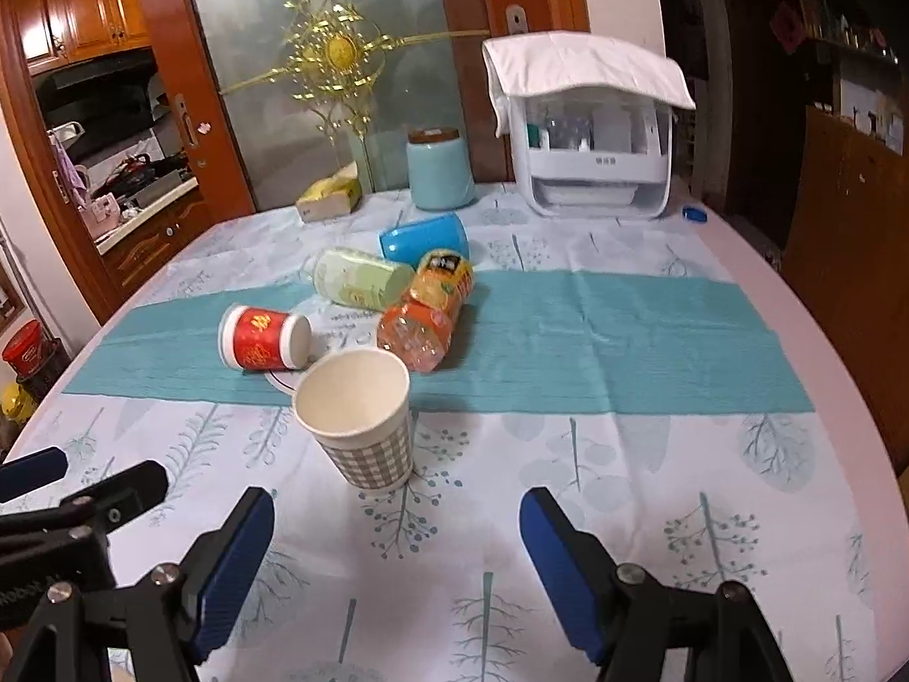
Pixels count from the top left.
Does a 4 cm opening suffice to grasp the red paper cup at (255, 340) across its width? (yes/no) No.
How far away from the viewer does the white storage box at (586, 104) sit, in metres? ~0.432 m.
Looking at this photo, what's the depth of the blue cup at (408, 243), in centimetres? ~45.5 cm.
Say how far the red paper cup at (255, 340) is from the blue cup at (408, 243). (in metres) ~0.215 m.
